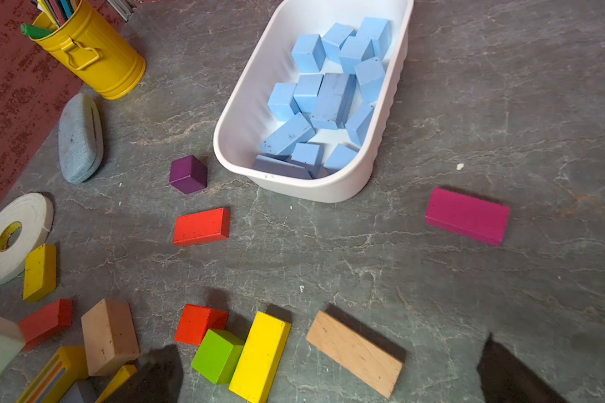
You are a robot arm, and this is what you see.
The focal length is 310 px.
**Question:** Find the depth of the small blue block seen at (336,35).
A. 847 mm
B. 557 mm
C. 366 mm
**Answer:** C

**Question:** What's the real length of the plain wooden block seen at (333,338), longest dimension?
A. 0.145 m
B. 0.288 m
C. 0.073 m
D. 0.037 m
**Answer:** C

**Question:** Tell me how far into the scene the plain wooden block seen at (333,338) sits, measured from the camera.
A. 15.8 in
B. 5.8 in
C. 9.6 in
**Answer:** C

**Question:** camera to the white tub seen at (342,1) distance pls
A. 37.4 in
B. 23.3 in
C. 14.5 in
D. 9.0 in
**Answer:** C

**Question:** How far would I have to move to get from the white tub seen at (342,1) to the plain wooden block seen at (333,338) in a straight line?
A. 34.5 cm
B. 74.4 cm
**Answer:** A

